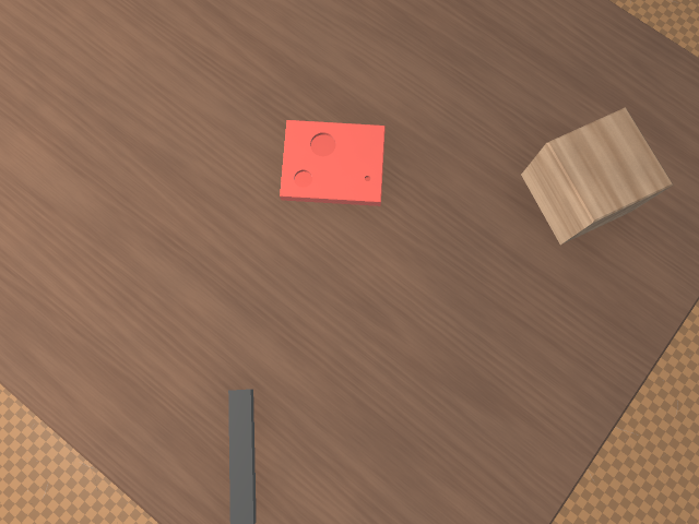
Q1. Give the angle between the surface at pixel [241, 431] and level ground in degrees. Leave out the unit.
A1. 0

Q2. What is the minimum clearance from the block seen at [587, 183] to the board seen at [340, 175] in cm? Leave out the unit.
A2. 10.1

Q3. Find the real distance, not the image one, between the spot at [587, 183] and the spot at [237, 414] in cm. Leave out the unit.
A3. 26.6

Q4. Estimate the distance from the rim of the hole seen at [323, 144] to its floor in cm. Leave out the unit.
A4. 0.4

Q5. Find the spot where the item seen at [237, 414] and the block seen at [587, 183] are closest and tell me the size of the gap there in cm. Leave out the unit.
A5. 23.6

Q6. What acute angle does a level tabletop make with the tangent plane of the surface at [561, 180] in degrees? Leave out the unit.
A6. 89

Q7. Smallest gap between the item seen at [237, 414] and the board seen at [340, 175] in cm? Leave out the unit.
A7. 13.4

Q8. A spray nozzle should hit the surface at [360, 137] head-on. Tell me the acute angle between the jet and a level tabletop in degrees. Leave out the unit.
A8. 90

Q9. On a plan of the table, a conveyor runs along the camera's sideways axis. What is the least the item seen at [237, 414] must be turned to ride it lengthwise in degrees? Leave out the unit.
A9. 87

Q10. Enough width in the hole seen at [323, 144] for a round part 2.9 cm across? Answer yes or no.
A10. No.

